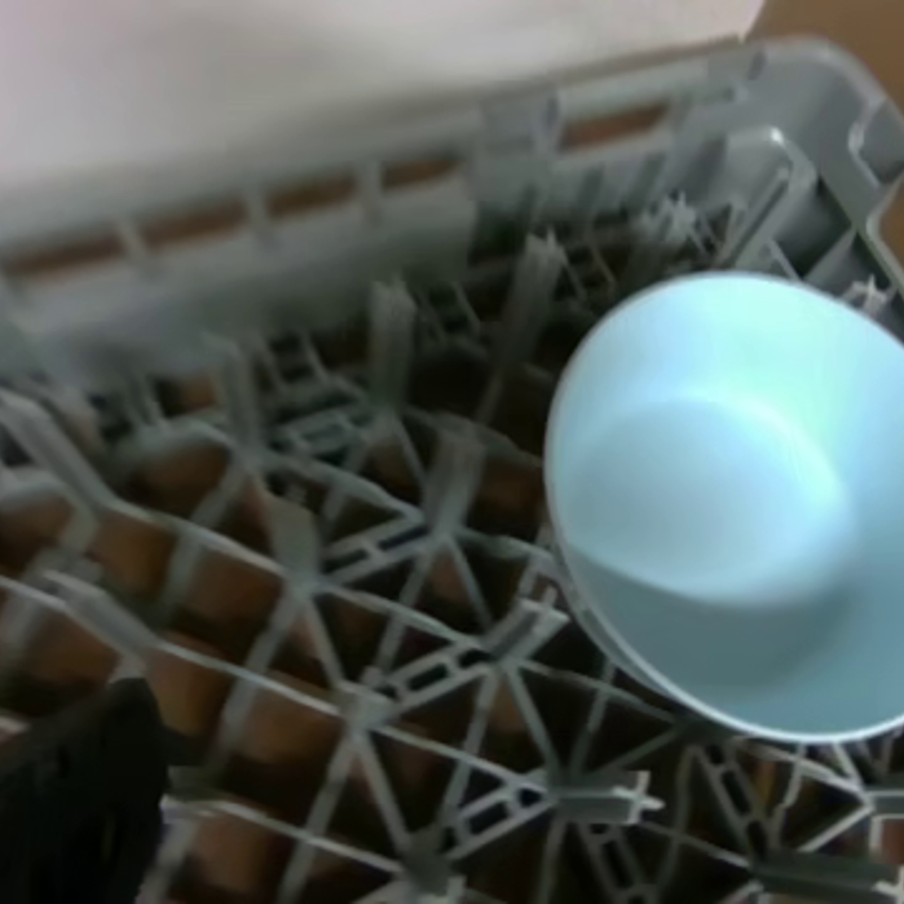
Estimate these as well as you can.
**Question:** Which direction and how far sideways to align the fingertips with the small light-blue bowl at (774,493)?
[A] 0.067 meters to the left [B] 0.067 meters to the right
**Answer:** [B] 0.067 meters to the right

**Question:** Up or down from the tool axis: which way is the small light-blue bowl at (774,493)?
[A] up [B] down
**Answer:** [B] down

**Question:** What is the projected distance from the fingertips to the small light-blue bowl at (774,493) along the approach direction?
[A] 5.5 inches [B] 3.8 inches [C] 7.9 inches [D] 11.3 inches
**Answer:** [A] 5.5 inches

